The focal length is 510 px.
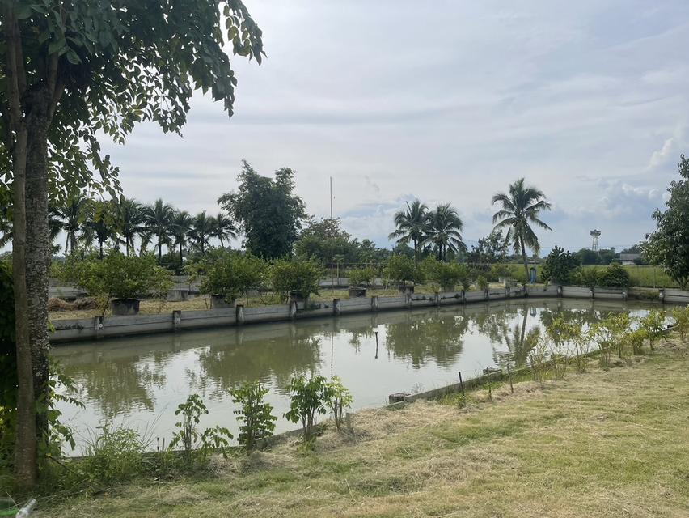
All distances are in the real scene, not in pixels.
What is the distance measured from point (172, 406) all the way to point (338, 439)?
401 cm

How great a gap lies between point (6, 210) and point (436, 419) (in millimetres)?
4499

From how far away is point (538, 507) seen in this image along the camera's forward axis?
306 centimetres

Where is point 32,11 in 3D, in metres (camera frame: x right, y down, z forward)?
(-1.93, -1.53, 3.13)

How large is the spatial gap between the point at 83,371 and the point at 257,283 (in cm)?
1009

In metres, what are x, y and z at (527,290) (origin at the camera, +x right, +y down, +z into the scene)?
(11.29, 1.92, 31.14)

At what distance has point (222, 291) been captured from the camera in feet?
61.2

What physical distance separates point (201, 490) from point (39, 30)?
3.33 metres

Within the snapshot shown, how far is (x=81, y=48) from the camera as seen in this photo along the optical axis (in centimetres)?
372

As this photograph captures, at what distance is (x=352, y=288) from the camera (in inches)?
995

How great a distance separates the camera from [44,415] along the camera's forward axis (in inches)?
137

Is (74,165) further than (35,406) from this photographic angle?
Yes

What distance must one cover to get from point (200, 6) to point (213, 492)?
3298 millimetres

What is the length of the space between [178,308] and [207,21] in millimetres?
16823

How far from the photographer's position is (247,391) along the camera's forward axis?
4.51 meters

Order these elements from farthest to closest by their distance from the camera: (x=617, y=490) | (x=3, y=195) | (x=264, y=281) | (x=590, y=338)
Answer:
(x=264, y=281) → (x=590, y=338) → (x=3, y=195) → (x=617, y=490)

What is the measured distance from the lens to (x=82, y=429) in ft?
21.7

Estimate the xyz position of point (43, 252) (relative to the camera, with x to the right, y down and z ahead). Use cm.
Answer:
(-205, -4, 345)

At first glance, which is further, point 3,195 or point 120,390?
point 120,390

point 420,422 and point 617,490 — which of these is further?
point 420,422

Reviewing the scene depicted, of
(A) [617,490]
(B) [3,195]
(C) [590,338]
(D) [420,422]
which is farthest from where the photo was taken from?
(C) [590,338]

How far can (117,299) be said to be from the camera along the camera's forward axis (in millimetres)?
16438

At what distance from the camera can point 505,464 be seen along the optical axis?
3840 mm
